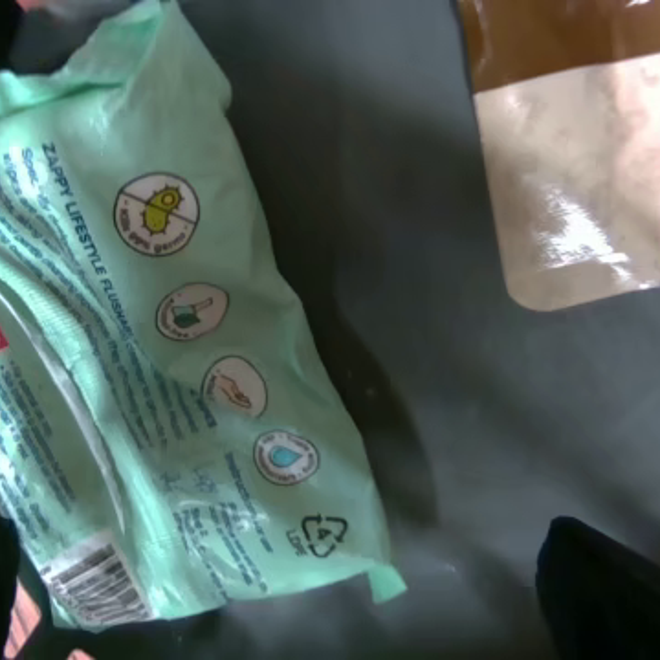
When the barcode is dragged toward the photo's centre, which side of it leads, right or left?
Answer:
right
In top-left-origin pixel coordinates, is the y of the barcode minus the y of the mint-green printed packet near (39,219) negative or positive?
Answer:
positive
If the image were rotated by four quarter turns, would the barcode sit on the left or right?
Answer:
left
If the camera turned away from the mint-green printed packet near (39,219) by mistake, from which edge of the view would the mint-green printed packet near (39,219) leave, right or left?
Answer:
left
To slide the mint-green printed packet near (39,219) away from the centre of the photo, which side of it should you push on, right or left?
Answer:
right
